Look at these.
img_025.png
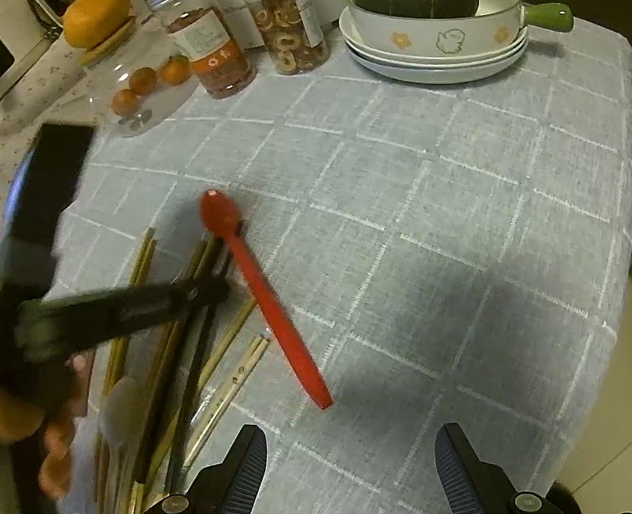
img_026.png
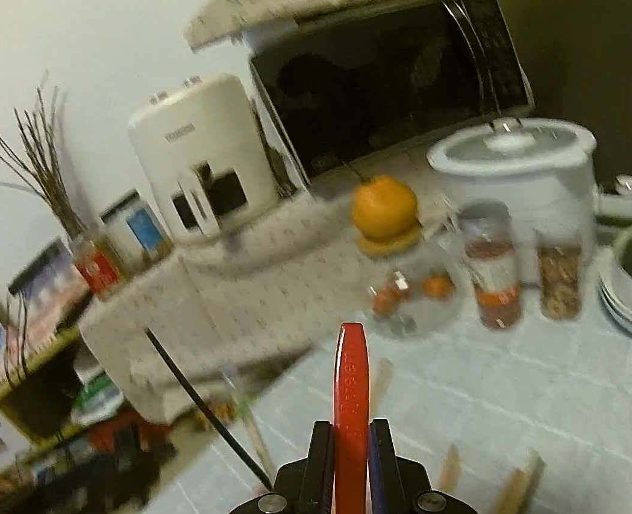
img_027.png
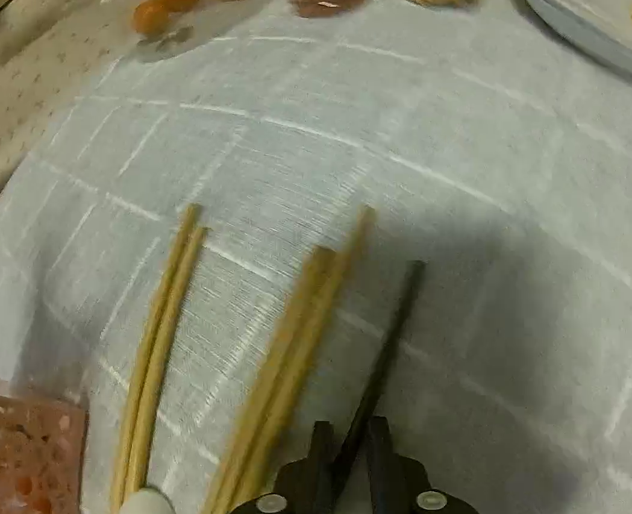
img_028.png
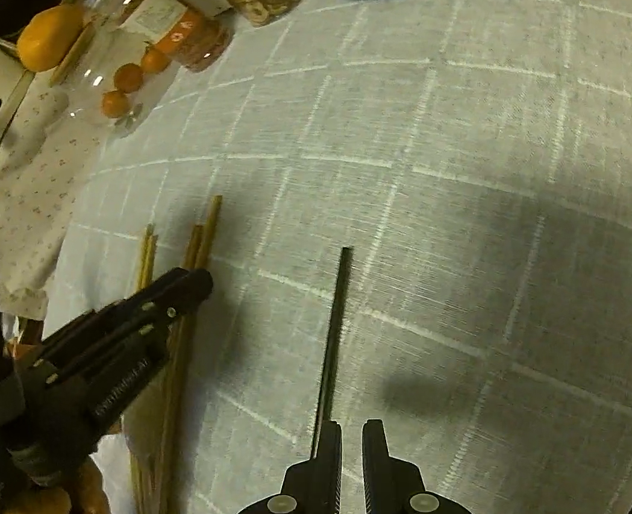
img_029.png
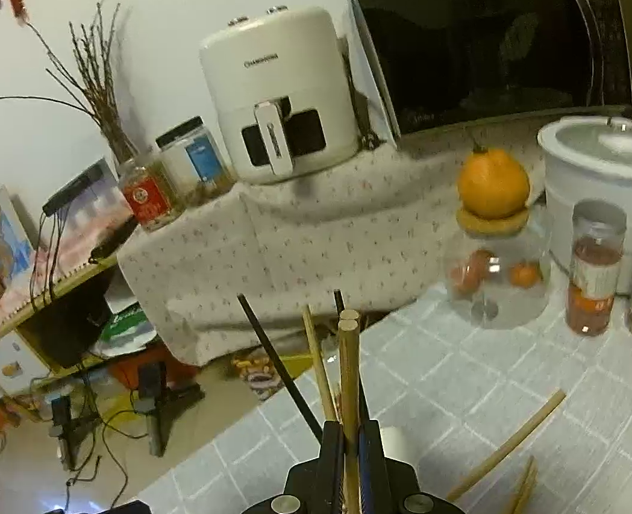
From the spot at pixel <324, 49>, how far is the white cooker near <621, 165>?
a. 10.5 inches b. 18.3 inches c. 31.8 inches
b

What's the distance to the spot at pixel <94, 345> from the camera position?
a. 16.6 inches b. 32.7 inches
b

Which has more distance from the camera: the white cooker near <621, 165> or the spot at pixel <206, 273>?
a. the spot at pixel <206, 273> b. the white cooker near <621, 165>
a

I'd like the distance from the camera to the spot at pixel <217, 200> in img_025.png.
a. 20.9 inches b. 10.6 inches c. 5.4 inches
b

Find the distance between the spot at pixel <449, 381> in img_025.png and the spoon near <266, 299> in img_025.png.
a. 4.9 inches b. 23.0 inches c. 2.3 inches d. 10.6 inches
a

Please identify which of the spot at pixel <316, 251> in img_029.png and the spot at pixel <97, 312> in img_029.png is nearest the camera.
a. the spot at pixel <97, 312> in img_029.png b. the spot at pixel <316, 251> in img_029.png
b

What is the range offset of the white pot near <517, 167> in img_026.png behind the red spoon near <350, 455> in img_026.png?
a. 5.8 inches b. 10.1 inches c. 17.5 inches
b

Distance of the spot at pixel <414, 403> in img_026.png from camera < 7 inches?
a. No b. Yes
a

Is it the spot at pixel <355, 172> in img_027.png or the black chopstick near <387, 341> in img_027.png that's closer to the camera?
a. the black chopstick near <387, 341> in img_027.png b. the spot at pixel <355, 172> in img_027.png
a

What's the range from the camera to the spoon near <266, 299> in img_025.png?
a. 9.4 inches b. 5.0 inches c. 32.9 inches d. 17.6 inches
a

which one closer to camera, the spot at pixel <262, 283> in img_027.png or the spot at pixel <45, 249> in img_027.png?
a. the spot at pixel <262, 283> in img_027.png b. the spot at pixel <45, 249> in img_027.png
a

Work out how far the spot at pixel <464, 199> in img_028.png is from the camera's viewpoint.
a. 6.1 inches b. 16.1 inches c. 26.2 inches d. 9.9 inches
a

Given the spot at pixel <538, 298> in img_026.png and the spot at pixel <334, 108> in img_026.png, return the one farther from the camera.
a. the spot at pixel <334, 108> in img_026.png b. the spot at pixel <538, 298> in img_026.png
a

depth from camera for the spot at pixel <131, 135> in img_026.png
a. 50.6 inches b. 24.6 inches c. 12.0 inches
b

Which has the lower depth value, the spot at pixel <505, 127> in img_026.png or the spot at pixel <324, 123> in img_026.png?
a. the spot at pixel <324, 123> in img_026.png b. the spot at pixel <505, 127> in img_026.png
b

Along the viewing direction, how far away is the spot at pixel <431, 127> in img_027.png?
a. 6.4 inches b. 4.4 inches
a

